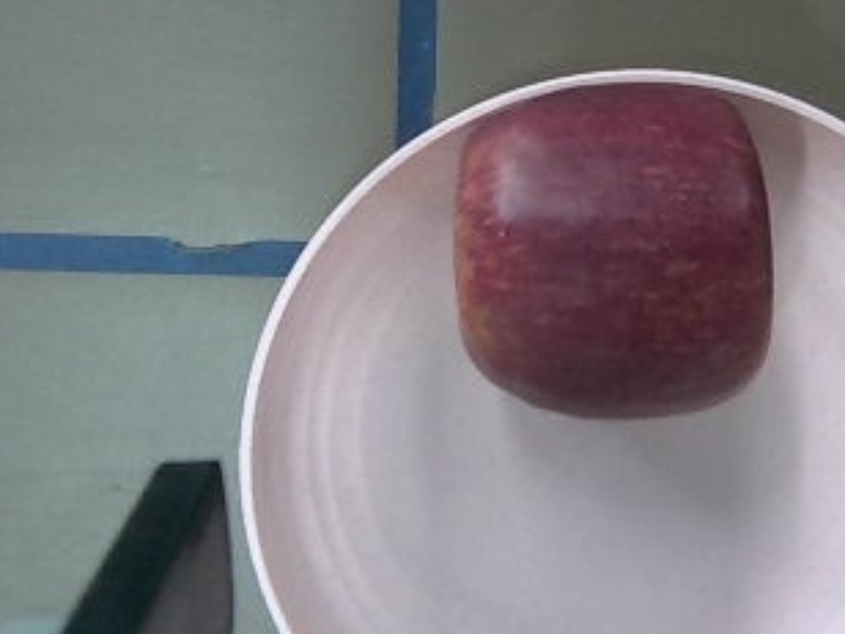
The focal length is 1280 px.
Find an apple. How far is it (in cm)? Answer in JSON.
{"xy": [613, 253], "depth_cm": 25.6}
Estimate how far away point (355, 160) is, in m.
0.34
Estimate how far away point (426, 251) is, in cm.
32.7
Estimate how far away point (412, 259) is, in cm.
32.7
